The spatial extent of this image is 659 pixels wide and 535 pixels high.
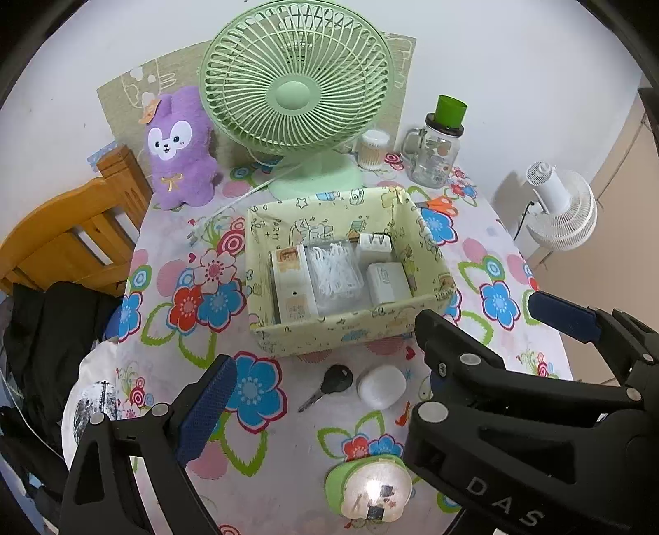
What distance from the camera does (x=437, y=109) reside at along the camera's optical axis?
32.2 cm

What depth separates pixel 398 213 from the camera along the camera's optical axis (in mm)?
307

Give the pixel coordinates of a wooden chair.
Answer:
[70,243]

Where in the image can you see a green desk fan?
(297, 82)

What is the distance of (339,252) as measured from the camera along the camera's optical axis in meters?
0.324

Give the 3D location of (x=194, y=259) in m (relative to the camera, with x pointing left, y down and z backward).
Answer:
(0.212, -0.042, -0.346)

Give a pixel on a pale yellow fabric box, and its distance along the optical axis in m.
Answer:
(330, 338), 0.238 m

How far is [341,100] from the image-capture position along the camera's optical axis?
208 mm

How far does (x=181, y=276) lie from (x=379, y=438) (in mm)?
346

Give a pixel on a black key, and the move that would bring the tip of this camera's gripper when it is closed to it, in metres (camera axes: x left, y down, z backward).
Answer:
[334, 381], offset (-0.003, 0.070, -0.139)

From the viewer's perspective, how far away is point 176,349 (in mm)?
279

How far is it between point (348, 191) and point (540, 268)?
54.60 inches

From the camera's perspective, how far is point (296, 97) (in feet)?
0.653

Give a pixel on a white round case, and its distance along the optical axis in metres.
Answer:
(381, 387), 0.255 metres

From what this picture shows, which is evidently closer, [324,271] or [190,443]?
[190,443]

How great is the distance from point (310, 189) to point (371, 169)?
152 mm

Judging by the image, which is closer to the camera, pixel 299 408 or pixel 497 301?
pixel 299 408

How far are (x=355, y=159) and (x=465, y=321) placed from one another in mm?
383

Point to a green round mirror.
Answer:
(373, 490)

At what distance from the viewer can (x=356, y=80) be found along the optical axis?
0.615 ft

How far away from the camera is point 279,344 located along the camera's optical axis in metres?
0.230

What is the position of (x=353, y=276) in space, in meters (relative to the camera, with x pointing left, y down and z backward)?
(-0.026, -0.014, -0.312)
